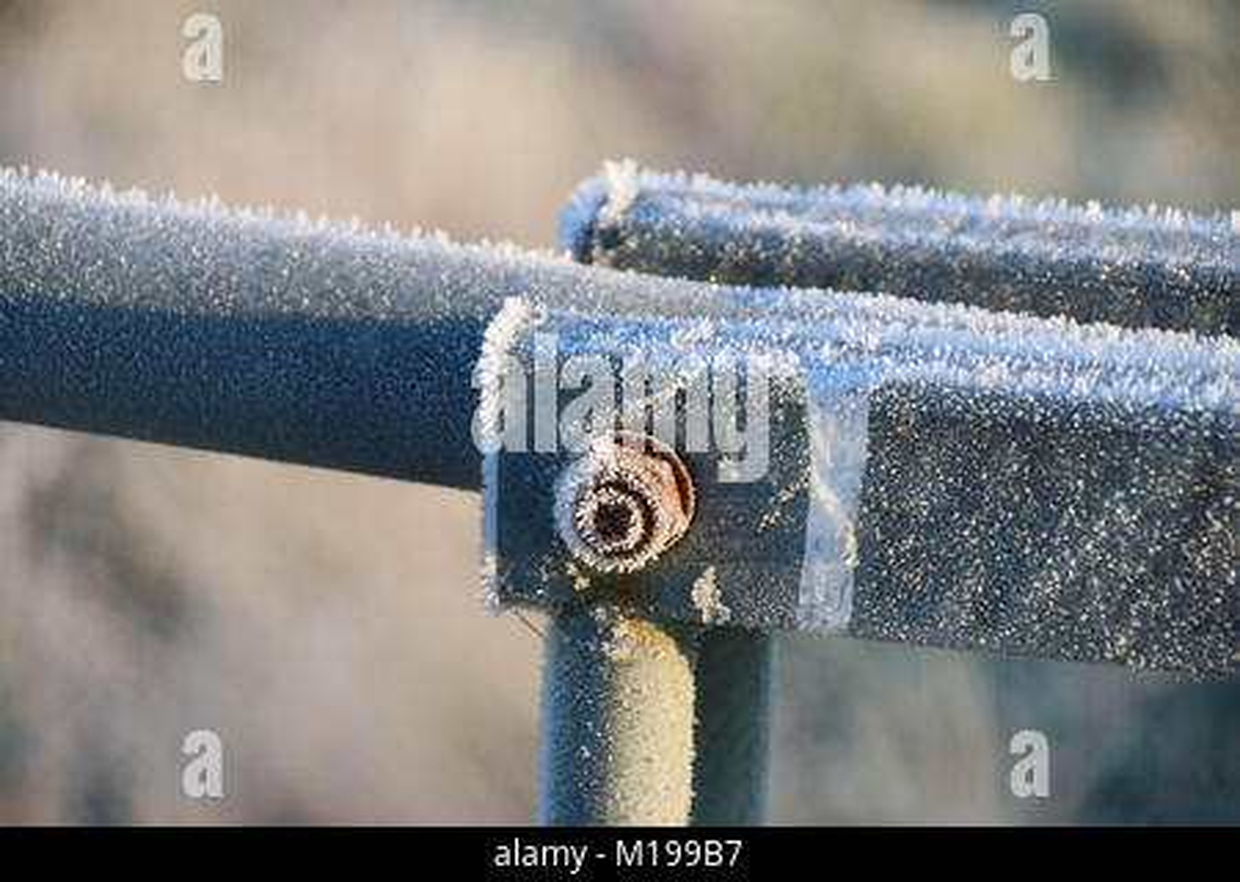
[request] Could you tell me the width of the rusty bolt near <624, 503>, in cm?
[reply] ~2.4cm.
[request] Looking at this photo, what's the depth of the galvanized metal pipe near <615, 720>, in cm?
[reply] ~37.7cm.
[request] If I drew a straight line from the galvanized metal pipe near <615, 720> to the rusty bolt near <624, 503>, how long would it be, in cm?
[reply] ~4.6cm.
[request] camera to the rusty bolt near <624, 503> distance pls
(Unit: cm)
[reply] ~35.3cm.
